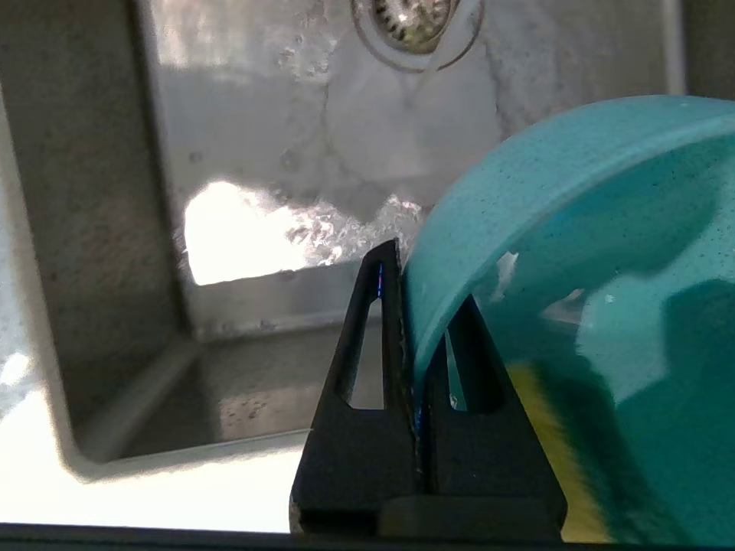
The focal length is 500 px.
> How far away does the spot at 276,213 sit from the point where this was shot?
17.3 inches
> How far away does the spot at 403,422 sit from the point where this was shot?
3.2 inches
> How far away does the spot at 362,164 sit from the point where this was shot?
17.7 inches
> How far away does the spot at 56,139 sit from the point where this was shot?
10.2 inches
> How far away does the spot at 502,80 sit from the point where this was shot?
18.2 inches
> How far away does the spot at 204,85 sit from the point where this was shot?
16.5 inches
